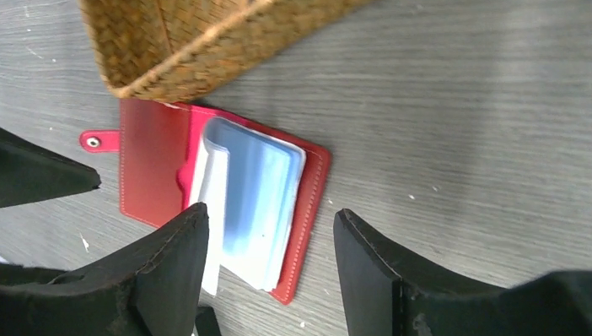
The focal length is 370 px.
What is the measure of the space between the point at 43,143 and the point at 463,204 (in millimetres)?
419

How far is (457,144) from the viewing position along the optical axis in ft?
0.545

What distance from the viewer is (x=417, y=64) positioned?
16.9 centimetres

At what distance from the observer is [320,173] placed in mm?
201

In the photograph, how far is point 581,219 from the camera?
147mm

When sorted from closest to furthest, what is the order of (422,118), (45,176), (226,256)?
1. (422,118)
2. (45,176)
3. (226,256)

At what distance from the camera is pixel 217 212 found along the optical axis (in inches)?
9.33

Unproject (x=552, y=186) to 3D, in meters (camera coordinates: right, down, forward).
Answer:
(0.103, 0.008, 0.150)

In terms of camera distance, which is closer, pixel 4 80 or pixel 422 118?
pixel 422 118

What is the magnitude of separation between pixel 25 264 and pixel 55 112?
271 mm

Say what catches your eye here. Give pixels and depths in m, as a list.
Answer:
- woven divided tray (255, 21): 0.149 m

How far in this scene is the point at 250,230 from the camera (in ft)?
0.734

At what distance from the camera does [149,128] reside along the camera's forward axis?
0.817 feet

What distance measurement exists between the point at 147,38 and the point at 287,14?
0.434 ft

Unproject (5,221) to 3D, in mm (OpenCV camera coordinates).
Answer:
(-417, 77, 496)

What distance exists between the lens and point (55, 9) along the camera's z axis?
1.075 ft

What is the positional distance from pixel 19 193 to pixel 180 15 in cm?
14.8

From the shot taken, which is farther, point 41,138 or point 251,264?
point 41,138
